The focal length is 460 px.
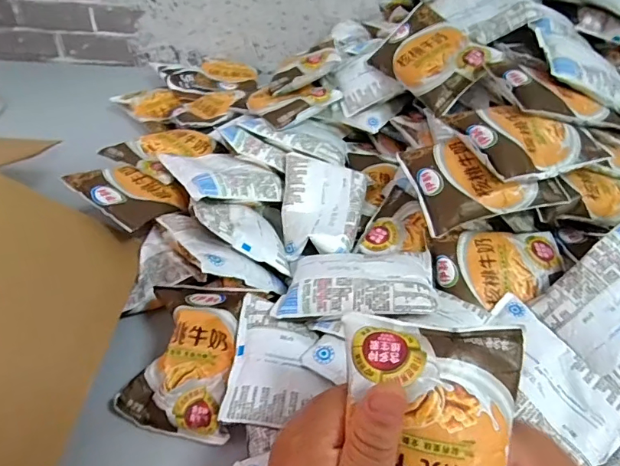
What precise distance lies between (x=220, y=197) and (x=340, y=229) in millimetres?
116

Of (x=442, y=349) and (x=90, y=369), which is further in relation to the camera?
(x=90, y=369)

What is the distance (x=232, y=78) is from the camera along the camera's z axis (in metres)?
0.705

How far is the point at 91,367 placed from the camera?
347 millimetres

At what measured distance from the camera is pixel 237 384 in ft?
1.057

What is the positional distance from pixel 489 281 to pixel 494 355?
17.2 cm

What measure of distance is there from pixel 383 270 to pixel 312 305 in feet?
0.216

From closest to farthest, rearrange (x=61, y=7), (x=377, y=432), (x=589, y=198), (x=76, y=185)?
(x=377, y=432) < (x=589, y=198) < (x=76, y=185) < (x=61, y=7)

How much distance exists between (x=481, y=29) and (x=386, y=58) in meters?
0.116

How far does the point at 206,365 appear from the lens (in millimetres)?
356

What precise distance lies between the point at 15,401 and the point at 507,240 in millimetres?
398

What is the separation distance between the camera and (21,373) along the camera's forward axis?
0.315m

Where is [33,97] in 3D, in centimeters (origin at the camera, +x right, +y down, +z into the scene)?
(-44.4, -21.9, 76.8)

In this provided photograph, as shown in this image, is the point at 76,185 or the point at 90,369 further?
the point at 76,185

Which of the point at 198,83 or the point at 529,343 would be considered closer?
the point at 529,343

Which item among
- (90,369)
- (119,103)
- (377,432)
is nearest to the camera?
(377,432)

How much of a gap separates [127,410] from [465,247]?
307 millimetres

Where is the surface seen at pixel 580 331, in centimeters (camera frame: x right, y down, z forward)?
(22.0, 8.0, 35.9)

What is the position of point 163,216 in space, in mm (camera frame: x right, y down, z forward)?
(-132, -15, 427)

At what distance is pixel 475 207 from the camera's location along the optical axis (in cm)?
38.5

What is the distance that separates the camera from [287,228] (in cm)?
45.5

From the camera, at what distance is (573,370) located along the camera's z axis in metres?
0.343

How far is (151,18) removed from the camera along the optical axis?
0.744 meters
